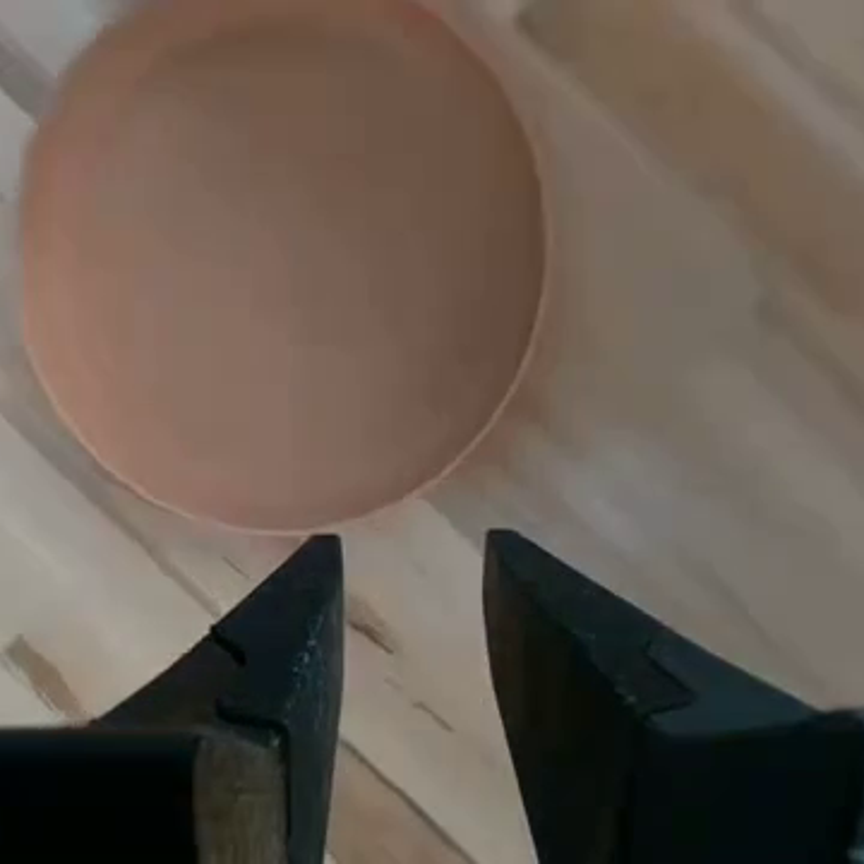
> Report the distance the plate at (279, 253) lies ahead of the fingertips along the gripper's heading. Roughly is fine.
18 centimetres.
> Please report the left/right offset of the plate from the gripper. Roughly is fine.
Left: 3 centimetres.
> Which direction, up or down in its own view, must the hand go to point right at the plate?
Up.
